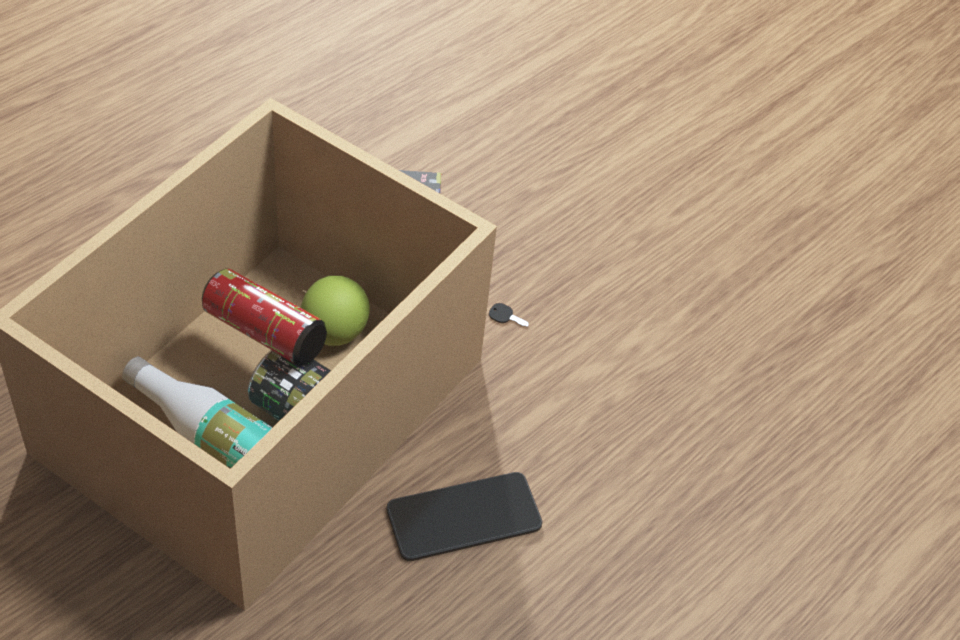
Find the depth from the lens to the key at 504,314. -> 6ft
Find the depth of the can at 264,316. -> 5ft
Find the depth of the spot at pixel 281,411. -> 5ft
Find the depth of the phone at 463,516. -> 5ft
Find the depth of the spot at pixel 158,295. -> 5ft
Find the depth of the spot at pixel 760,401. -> 5ft
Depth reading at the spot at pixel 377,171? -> 5ft
